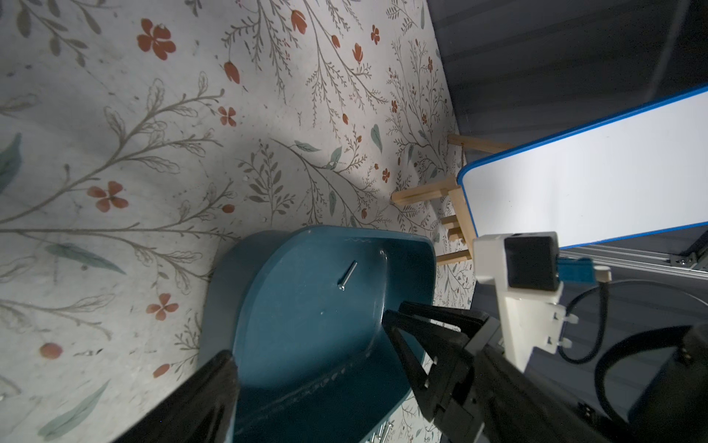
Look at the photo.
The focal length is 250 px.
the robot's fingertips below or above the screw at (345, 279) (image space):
below
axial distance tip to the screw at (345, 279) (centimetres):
14.8
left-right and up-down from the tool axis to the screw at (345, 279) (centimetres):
left by 0.8, down by 8.3
